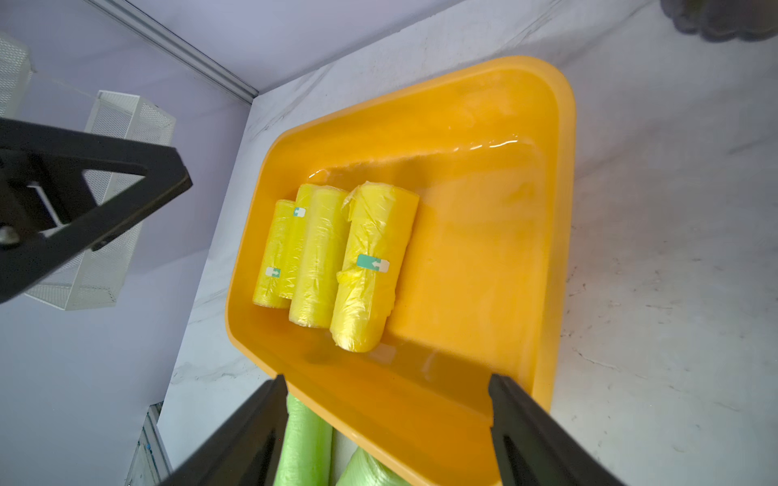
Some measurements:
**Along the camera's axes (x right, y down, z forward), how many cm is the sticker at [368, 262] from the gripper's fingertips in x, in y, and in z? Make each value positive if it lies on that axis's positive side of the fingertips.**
(-1.4, -3.1, 14.2)

